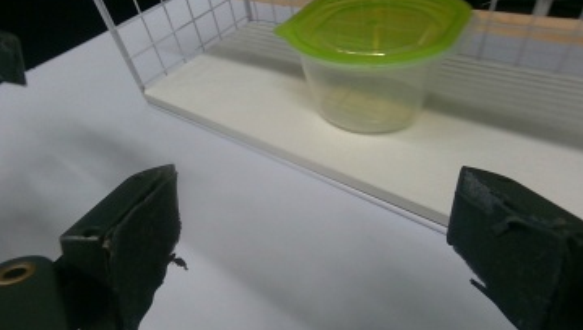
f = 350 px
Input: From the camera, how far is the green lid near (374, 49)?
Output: 195 mm
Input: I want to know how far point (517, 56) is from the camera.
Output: 280 mm
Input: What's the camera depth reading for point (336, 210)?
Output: 212 mm
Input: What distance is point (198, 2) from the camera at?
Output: 500 mm
